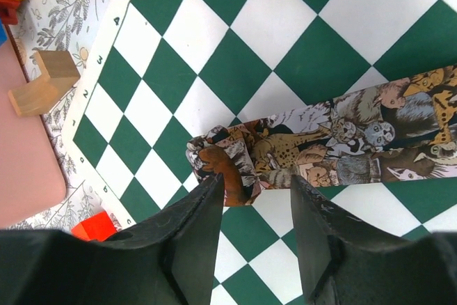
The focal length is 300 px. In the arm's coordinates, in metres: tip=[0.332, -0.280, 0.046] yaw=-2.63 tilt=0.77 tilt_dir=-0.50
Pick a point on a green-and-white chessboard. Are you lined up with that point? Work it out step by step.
Green-and-white chessboard: at (225, 49)
Where the gripper would land if lowered straight down: (275, 166)
Error right in the image ≈ -0.037 m
Error up in the image ≈ 0.065 m
Image right, in the arm's axes = (cos(yaw), sin(yaw)) = (cos(-2.63), sin(-2.63)) = (-0.872, -0.490)
Image up, in the arm's axes = (-sin(yaw), cos(yaw)) = (0.490, -0.872)
Move = error right × image right + error up × image up = -0.037 × (-0.872, -0.490) + 0.065 × (0.490, -0.872) = (0.064, -0.039) m
Target = tip + move = (0.332, -0.280) + (0.064, -0.039) = (0.396, -0.319) m
Distance to move = √(0.064² + (-0.039)²) = 0.075 m
Lined up (within 0.02 m)? 0.075 ≥ 0.02, so no
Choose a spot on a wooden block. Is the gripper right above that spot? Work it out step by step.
Wooden block: at (35, 97)
Where the gripper would land if lowered straight down: (275, 166)
Error right in the image ≈ -0.239 m
Error up in the image ≈ 0.029 m
Image right, in the arm's axes = (cos(yaw), sin(yaw)) = (cos(-2.63), sin(-2.63)) = (-0.872, -0.490)
Image up, in the arm's axes = (-sin(yaw), cos(yaw)) = (0.490, -0.872)
Move = error right × image right + error up × image up = -0.239 × (-0.872, -0.490) + 0.029 × (0.490, -0.872) = (0.223, 0.092) m
Target = tip + move = (0.332, -0.280) + (0.223, 0.092) = (0.555, -0.188) m
Distance to move = √(0.223² + 0.092²) = 0.241 m
Lined up (within 0.02 m)? 0.241 ≥ 0.02, so no
